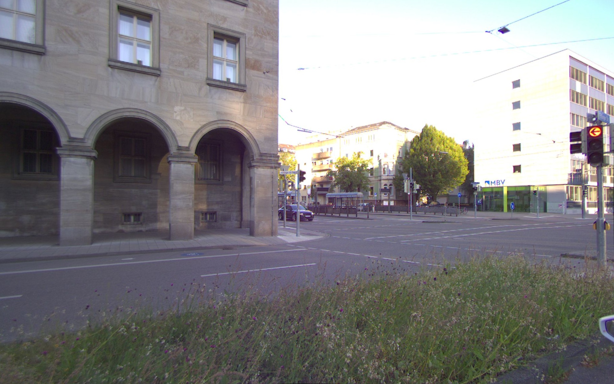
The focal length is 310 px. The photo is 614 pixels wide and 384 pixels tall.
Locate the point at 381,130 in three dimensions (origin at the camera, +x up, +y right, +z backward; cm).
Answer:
(1249, 1469, -6423)

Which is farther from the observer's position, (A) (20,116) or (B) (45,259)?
(A) (20,116)

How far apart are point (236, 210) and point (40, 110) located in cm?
938

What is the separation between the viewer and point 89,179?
11.6 metres

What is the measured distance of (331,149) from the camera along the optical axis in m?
73.4

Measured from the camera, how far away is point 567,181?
3920 centimetres

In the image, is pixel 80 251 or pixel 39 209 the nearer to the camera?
pixel 80 251

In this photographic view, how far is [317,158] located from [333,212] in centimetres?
4174

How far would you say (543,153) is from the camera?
4740 centimetres

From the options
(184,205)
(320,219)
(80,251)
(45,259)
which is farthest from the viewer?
(320,219)

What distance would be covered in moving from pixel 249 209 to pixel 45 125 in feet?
30.8

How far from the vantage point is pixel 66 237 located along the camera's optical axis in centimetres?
1121

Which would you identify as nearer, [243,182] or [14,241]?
[14,241]

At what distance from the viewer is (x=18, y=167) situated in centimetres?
1339

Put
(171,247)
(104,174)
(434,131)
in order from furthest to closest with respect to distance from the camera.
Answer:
1. (434,131)
2. (104,174)
3. (171,247)

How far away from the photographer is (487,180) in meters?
54.7

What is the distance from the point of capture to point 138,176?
50.5 feet

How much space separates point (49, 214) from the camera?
1366cm

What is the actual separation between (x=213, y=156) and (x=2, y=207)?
8.94 metres

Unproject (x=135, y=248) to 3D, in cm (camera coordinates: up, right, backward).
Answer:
(-179, -594, -1076)

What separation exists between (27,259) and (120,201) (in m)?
5.94

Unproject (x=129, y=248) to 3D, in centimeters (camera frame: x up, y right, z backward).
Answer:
(-176, -611, -1074)

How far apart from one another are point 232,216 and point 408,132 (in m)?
57.3
